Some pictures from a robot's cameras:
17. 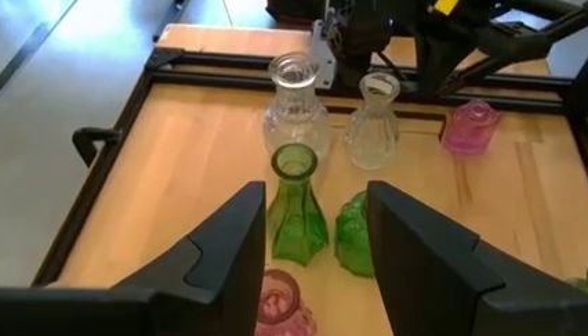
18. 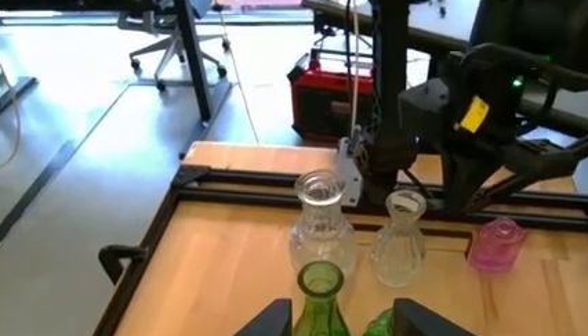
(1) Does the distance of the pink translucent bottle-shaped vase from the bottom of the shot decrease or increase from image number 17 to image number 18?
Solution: decrease
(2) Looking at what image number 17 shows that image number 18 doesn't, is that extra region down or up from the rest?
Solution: down
